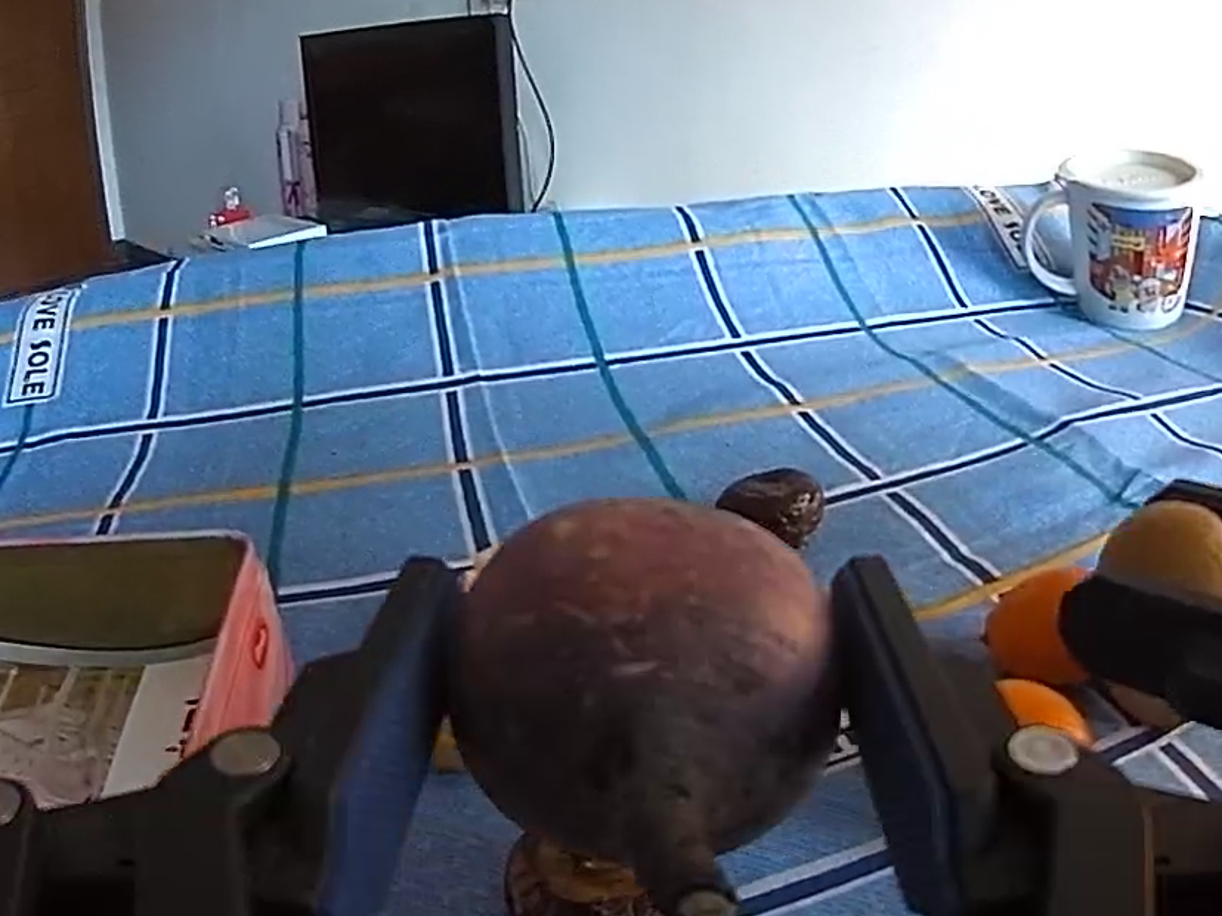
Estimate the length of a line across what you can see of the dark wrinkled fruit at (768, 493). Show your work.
Physical span ≈ 3.1 cm
Edge pixels: (740, 479), (820, 521)
Apparent span = √((820 − 740)² + (521 − 479)²) = 90 px
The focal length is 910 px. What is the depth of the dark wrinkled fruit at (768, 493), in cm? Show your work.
Distance = focal length × physical span / apparent span = 910 × 3.1 / 90 = 31.3 cm
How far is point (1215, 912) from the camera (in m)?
0.06
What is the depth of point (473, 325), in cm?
47.7
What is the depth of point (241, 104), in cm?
277.4
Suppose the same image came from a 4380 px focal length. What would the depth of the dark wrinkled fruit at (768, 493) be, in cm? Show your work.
Distance = focal length × physical span / apparent span = 4380 × 3.1 / 90 = 150.9 cm
